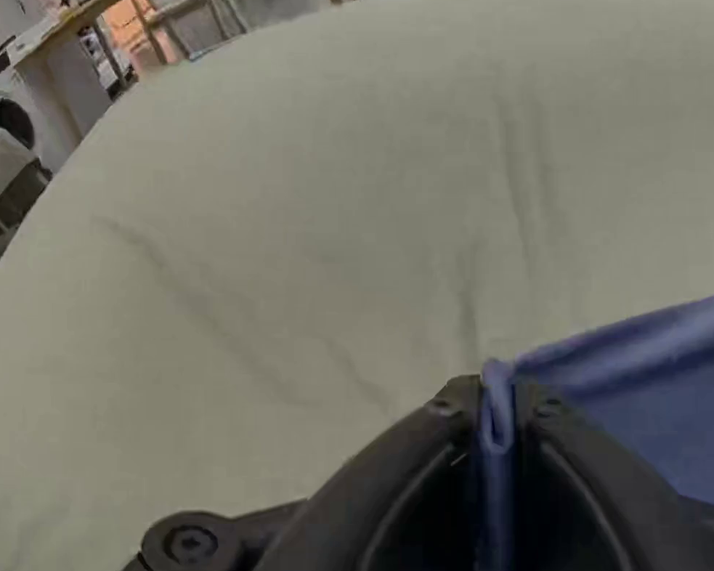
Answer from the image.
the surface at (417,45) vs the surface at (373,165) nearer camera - The surface at (373,165).
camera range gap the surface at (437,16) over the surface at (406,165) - 20 centimeters.
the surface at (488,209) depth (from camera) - 28 centimeters.
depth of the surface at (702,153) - 22 centimeters.
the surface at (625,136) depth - 26 centimeters.
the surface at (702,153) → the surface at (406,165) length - 25 centimeters.
